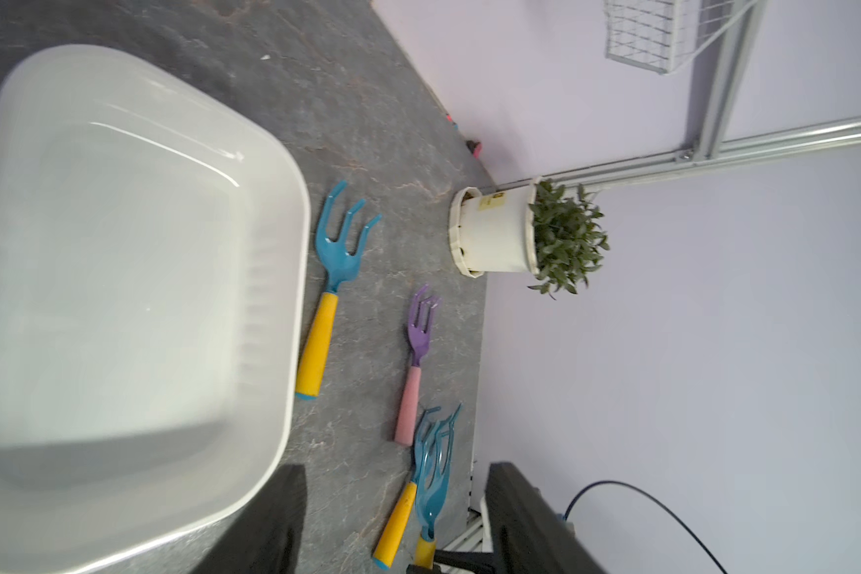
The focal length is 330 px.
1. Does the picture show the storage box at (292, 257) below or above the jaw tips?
Above.
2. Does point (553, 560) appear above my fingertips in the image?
No.
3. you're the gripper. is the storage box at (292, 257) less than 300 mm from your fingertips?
Yes.
